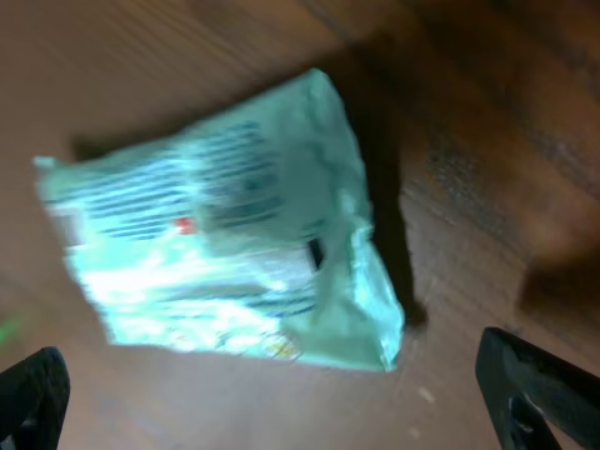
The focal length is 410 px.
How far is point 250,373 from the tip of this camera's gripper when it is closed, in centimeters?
7.2

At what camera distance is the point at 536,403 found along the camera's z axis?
3.13 inches

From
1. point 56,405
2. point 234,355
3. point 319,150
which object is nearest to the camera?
point 56,405

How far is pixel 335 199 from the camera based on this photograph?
0.343 feet

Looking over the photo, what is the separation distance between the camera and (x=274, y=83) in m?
0.11

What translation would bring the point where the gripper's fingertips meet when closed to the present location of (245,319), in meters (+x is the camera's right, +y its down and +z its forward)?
(-0.007, -0.007, 0.025)

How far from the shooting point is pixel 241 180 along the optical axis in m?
0.10

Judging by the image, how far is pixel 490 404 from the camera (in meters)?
0.10

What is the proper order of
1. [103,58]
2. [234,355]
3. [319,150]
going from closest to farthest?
[319,150] → [103,58] → [234,355]

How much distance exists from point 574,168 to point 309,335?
0.07 metres

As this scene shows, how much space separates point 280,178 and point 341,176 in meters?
0.01

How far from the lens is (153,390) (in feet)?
0.65

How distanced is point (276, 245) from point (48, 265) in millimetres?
154

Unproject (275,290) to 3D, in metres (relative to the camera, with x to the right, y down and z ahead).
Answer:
(-0.007, 0.018, 0.113)

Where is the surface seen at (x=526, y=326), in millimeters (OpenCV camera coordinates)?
(58, 26, 109)

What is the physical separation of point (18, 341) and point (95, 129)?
0.19 meters

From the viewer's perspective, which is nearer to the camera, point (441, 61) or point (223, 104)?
point (441, 61)

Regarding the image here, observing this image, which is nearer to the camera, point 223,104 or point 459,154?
point 459,154

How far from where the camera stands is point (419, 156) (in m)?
0.10

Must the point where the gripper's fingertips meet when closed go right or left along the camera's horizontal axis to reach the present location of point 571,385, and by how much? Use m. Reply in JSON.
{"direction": "right", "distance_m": 0.055}

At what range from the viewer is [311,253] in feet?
0.35

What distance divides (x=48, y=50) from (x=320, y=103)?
0.11 m

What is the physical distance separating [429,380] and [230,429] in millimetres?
100

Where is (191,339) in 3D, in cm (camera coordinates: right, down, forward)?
(-3.6, 3.8, 13.2)

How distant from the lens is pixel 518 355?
0.09 meters

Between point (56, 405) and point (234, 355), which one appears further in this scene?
point (234, 355)

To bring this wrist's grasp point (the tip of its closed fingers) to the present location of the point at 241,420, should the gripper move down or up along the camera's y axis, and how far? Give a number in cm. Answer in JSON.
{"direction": "down", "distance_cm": 5.1}
